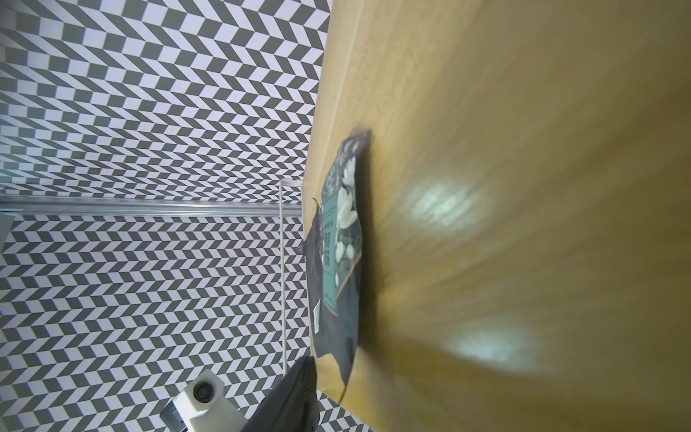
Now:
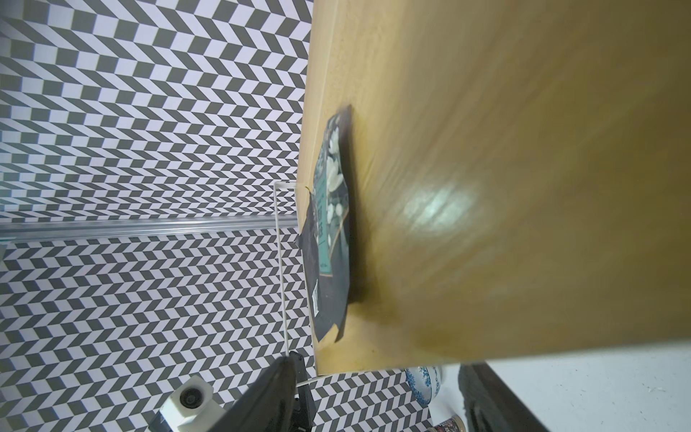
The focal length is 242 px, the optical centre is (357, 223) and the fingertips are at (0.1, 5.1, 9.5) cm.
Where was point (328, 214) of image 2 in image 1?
[338, 251]
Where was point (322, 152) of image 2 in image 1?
[334, 172]
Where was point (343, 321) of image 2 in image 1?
[350, 365]
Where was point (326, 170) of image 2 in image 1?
[338, 200]
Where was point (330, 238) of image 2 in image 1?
[338, 278]
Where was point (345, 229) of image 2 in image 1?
[356, 275]
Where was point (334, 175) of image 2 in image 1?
[347, 210]
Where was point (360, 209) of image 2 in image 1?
[375, 253]
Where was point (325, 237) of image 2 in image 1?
[333, 272]
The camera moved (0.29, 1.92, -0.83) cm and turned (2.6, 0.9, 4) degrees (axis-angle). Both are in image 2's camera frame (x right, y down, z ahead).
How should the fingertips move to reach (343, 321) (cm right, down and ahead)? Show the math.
Match in image 1: (350, 365)
Lens distortion: small
Corrected for the turn = (350, 365) rotated by (-2.6, -0.9, -4) degrees = (357, 380)
Parallax in y = 380 − 321 = 59 px
Pixels from centre = 380 − 223 = 157 px
Depth = (focal length × move down − pixels from centre × move ahead) ÷ parallax = (242 × 1.92 − 157 × (-0.83)) ÷ 59 = (464.64 − (-130.31)) ÷ 59 = 594.95 ÷ 59 = 10.1 cm
Right of the camera ≈ -0.6 cm
Down from the camera ≈ 3.8 cm
From the fingertips = (right, down, depth) − fingertips = (-0.6, 3.8, 10.1) − (0.1, 5.1, 9.5) = (-0.7, -1.3, 0.6) cm
Would the fingertips close on that exact spot? maybe
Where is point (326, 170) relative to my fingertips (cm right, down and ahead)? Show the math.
Match in image 1: (338, 200)
Lens distortion: small
Corrected for the turn = (338, 200) rotated by (-2.6, -0.9, -4) degrees = (333, 213)
Parallax in y = 213 − 170 = 43 px
Pixels from centre = 213 − 223 = -10 px
Depth = (focal length × move down − pixels from centre × move ahead) ÷ parallax = (242 × 1.92 − (-10) × (-0.83)) ÷ 43 = (464.64 − 8.3) ÷ 43 = 456.34 ÷ 43 = 10.6 cm
Right of the camera = (x − centre x) × depth ÷ focal length = (326 − 357) × 10.6 ÷ 242 = -1.4 cm
Down from the camera = (y − centre y) × depth ÷ focal length = (170 − 223) × 10.6 ÷ 242 = -2.3 cm
From the fingertips = (right, down, depth) − fingertips = (-1.4, -2.3, 10.6) − (0.1, 5.1, 9.5) = (-1.5, -7.4, 1.1) cm
Would the fingertips close on that exact spot? no
